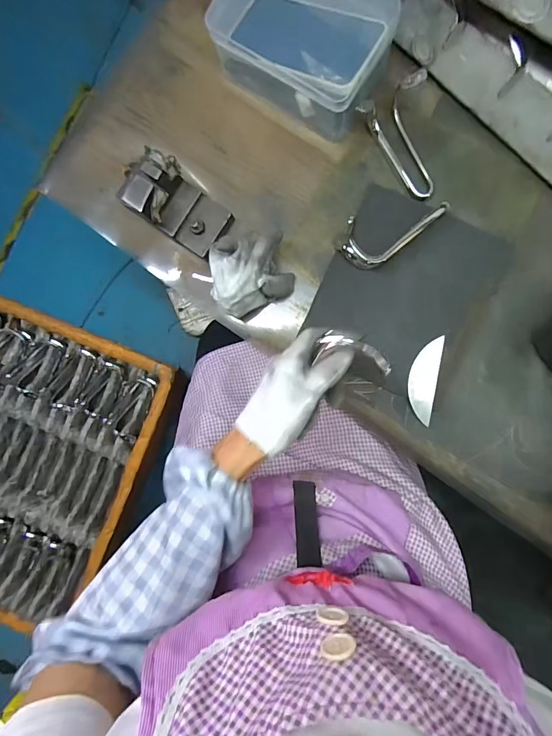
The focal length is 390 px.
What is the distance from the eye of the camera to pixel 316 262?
0.462 meters

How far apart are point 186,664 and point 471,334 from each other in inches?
15.84

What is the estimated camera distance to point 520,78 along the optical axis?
1.211 feet

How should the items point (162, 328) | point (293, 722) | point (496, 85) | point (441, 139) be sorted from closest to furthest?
point (293, 722) → point (496, 85) → point (441, 139) → point (162, 328)

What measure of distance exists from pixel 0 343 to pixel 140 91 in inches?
22.08

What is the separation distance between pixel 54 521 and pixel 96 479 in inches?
3.89

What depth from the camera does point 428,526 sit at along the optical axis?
0.474m

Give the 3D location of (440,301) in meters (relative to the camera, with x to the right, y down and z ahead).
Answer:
(0.182, -0.073, 0.435)

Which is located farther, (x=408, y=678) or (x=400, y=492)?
(x=400, y=492)

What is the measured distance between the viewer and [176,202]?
45.3 cm

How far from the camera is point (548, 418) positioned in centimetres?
43.4

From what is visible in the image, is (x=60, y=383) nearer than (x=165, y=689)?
No

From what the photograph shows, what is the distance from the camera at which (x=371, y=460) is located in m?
0.494

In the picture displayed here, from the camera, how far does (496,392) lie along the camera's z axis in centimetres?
43.9

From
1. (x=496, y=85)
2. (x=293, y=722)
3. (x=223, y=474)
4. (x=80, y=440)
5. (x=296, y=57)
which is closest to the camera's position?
(x=293, y=722)

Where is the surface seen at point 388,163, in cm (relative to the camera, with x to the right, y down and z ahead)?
(13.1, -23.9, 45.9)

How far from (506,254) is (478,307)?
7.1cm

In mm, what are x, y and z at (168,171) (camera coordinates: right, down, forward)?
(-113, -207, 414)

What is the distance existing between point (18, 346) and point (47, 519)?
0.337 metres

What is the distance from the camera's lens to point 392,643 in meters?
0.235

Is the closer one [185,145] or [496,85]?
[496,85]

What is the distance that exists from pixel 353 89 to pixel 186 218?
219 mm

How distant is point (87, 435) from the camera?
0.738m
